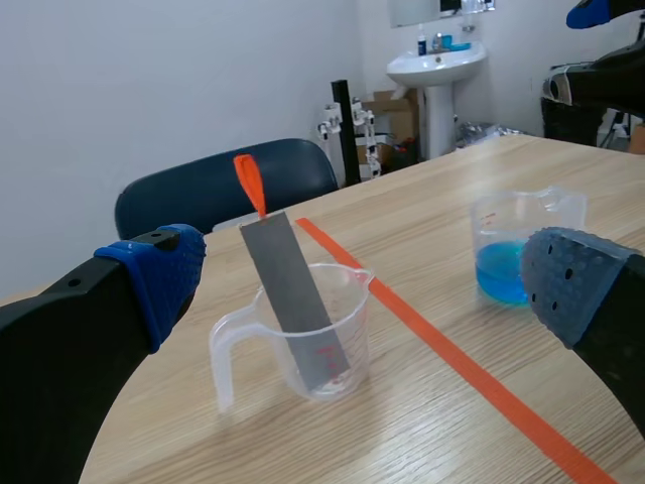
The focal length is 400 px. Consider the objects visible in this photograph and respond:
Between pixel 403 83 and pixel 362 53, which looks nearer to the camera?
pixel 403 83

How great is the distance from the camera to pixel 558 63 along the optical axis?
2.177 meters

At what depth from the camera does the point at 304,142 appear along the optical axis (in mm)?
817

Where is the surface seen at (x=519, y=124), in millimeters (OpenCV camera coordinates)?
(1195, -770, 2429)

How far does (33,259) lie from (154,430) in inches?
34.89

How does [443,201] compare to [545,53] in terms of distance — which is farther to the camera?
[545,53]

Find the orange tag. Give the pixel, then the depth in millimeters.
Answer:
(249, 182), 334 millimeters

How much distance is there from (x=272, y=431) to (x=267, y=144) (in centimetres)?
62.3

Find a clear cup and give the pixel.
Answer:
(348, 304)

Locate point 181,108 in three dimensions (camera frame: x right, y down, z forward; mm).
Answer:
(-471, -460, 1288)

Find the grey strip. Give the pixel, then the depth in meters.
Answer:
[287, 287], 0.334 meters

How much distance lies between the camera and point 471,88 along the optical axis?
2.466 metres

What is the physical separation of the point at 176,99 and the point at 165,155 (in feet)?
0.625

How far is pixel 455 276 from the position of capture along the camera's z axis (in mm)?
446

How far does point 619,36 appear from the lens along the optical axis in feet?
6.532

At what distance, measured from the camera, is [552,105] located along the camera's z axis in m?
2.141

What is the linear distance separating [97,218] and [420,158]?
2.182m

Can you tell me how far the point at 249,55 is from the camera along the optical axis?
1565mm

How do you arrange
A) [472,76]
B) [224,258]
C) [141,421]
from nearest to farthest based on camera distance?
[141,421], [224,258], [472,76]

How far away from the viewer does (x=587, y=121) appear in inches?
82.42
